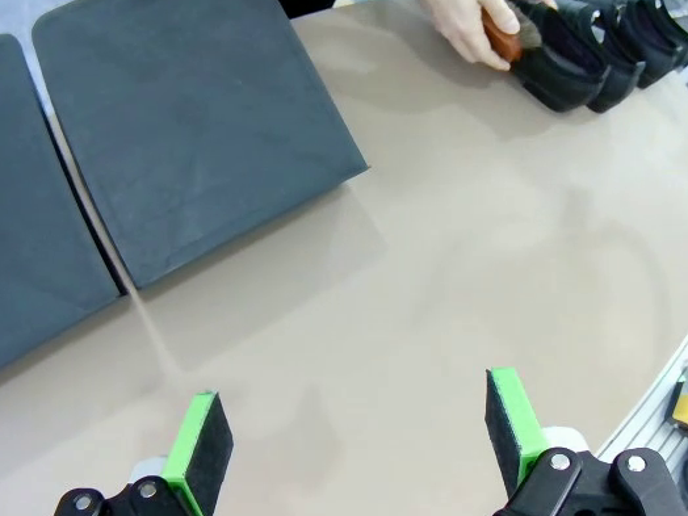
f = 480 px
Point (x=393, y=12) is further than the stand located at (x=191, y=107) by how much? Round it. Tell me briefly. About 20 cm.
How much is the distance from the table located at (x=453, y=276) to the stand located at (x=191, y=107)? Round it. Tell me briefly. About 29 cm.
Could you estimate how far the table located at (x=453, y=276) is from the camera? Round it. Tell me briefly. 46 cm or so.
